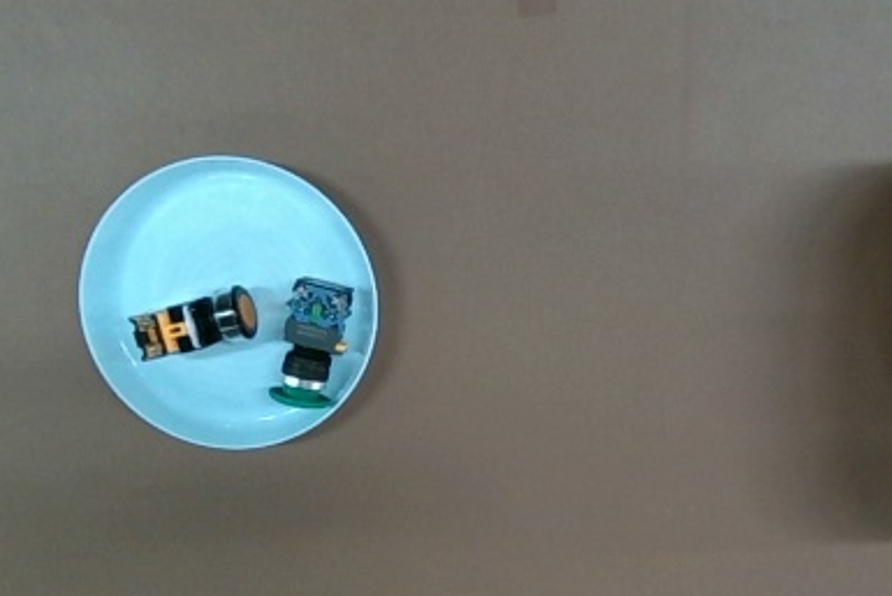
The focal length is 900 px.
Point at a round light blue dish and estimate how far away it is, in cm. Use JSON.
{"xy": [207, 223], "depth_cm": 56.6}
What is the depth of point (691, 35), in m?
0.556
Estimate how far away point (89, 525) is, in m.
0.597
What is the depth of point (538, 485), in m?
0.600
